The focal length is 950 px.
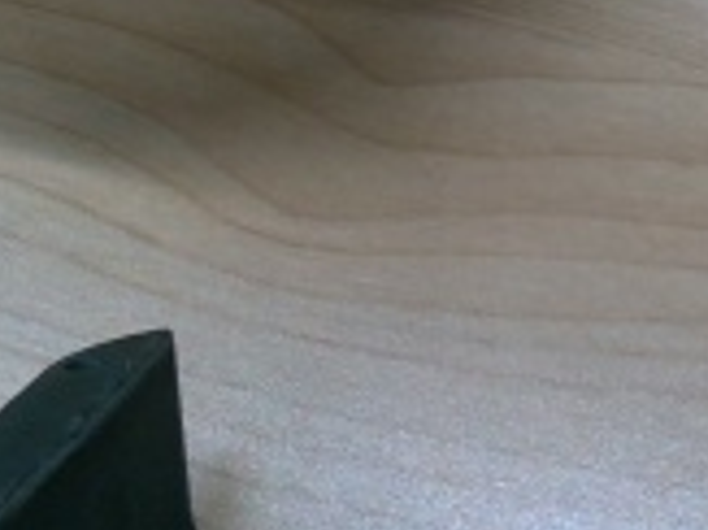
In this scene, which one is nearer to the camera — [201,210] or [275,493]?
[275,493]

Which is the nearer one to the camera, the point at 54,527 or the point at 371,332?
the point at 54,527

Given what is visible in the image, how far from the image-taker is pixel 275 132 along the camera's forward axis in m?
0.134

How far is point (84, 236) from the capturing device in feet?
0.421

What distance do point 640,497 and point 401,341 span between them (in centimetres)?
3.4

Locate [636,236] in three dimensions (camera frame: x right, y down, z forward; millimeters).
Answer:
(36, -4, 119)

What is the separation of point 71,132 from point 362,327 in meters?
0.052

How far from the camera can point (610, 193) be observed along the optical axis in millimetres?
123

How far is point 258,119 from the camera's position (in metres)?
0.135

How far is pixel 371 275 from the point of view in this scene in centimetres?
12.0

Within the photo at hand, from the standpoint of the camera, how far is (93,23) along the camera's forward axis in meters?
0.149

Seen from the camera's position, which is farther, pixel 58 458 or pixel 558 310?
pixel 558 310

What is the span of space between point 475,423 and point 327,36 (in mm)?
64

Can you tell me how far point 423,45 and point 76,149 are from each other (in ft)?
0.167

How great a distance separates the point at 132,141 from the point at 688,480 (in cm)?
8.6

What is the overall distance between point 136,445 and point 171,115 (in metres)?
0.067

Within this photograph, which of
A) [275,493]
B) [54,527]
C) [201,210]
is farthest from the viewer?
[201,210]

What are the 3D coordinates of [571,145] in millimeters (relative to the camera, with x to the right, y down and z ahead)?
(30, -16, 127)

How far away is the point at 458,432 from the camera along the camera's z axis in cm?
10.8

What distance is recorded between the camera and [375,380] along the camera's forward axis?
11.2 cm

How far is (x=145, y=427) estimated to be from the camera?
8.3 centimetres

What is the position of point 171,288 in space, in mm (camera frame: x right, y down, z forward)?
(-22, 3, 122)

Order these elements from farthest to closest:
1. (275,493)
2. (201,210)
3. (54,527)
(201,210), (275,493), (54,527)
